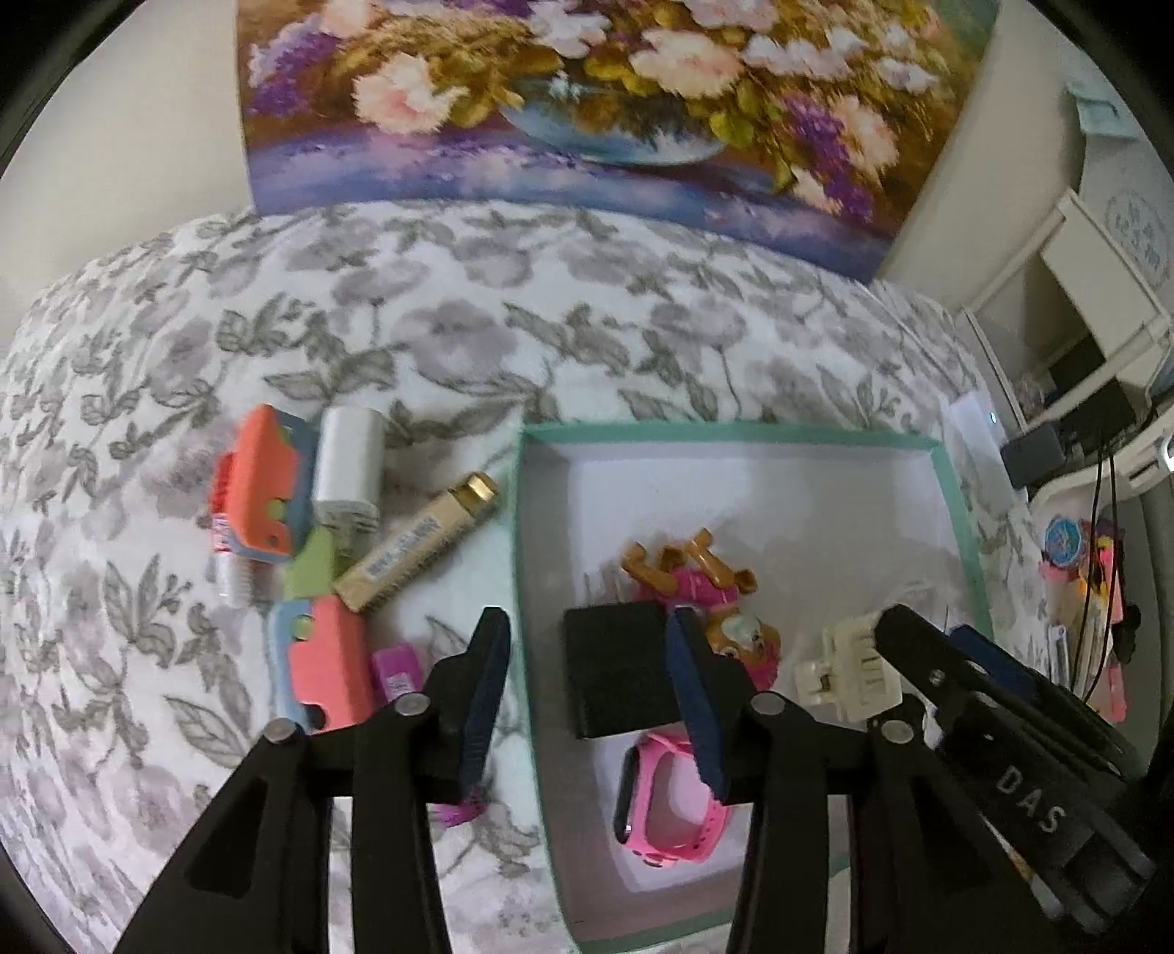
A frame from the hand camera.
Prompt: Not the pixel distance, the real one: how far is the pink watch seen at [672, 815] from the white charger seen at [349, 470]? Tell me briefly.
Response: 20.4 centimeters

Prompt: Not the pixel distance, the real one: how far is the gold harmonica seen at [419, 544] from the pink tube seen at [397, 668]? Tell me briefly.
Response: 5.3 centimeters

Prompt: Not the pixel distance, the real one: how far is the orange clip seen at [257, 485] from the green-rimmed white box seen at [954, 507]? Tell me briefly.
Response: 41.2 centimeters

Prompt: How wide must the gripper open to fit around the gold harmonica seen at [419, 544]? Tell me briefly.
Response: Just about 2.0 centimeters.

Prompt: At what distance from the camera does the orange clip seen at [257, 485] appear? Tell me briefly.
Response: The orange clip seen at [257, 485] sits about 16.1 centimeters away.

Prompt: What distance is the pink tube seen at [397, 668] from the camera at? Tell me briefly.
Response: Approximately 16.5 centimeters.

